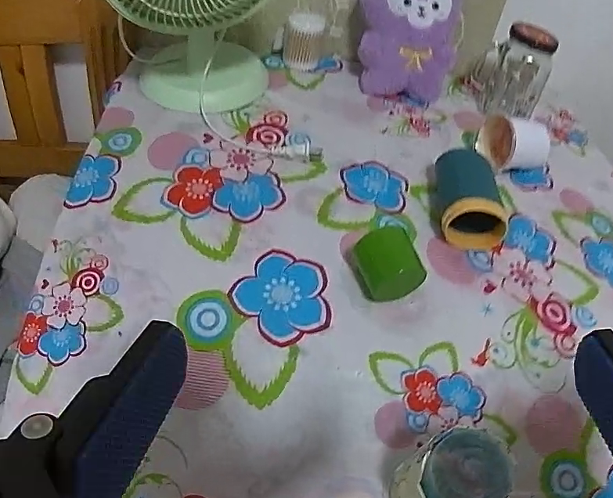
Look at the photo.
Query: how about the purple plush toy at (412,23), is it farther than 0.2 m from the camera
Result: Yes.
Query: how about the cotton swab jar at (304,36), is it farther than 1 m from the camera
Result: No.
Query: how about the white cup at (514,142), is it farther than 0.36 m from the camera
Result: Yes.
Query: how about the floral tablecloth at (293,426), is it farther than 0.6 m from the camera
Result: No.
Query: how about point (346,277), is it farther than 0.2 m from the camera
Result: Yes.
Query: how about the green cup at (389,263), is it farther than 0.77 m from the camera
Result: No.
